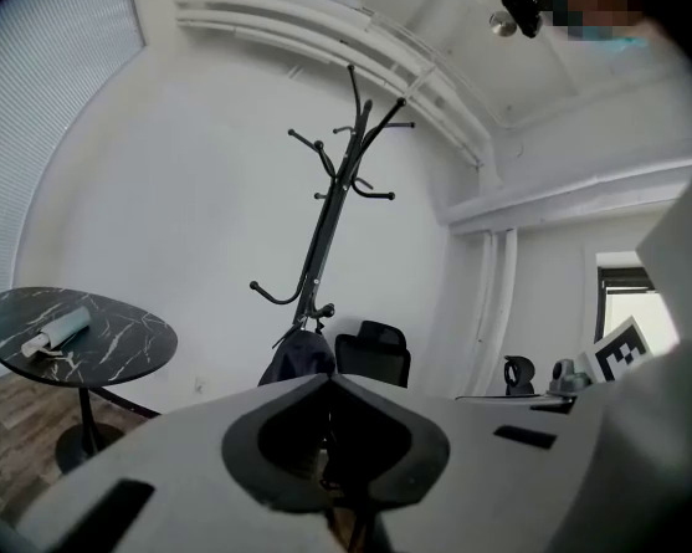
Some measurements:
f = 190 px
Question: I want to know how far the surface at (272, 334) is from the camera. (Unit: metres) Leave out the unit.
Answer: 0.972

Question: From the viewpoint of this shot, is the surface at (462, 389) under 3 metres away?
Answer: yes

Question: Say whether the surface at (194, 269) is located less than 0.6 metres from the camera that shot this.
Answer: no

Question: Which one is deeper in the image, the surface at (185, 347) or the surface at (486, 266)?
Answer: surface at (486, 266)

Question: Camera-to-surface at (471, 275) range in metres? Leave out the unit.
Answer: 1.520

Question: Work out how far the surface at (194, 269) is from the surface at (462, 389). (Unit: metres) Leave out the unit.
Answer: 1.926

